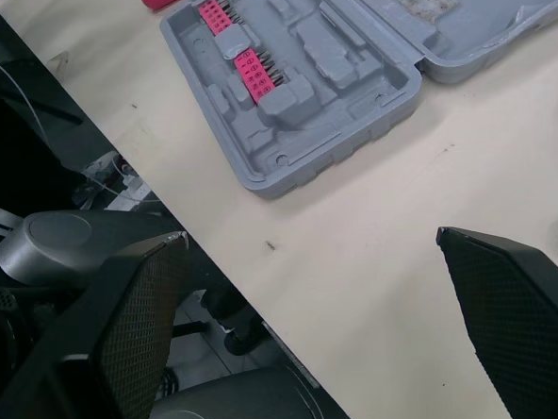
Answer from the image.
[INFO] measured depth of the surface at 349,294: 19.3 cm
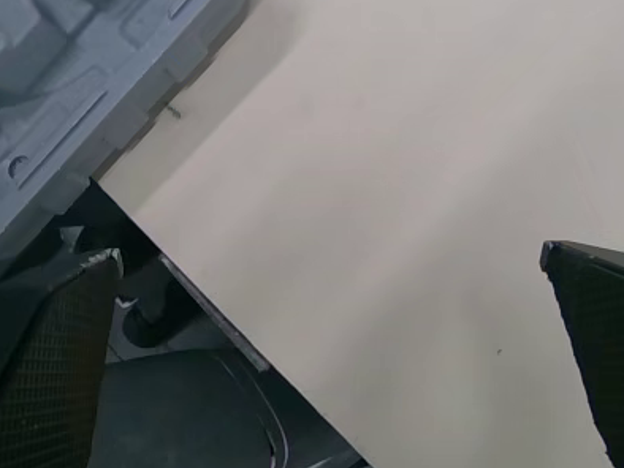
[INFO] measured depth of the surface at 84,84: 17.9 cm
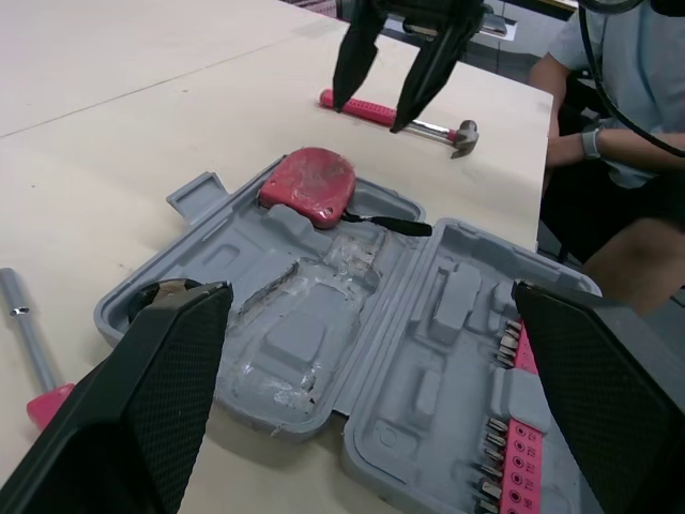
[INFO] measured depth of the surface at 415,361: 22.3 cm
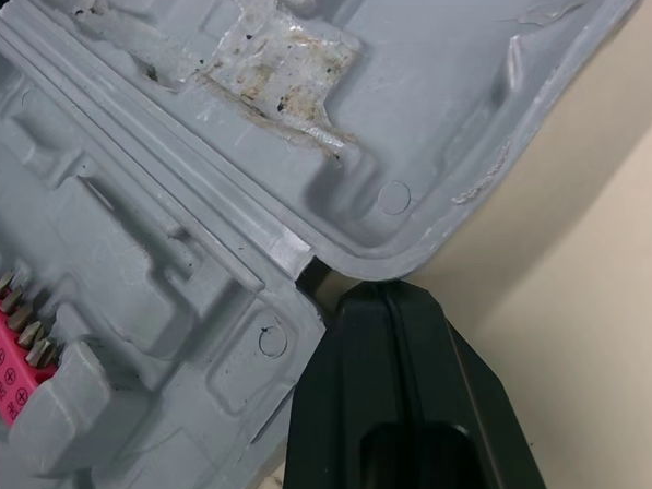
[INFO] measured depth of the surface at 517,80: 8.6 cm
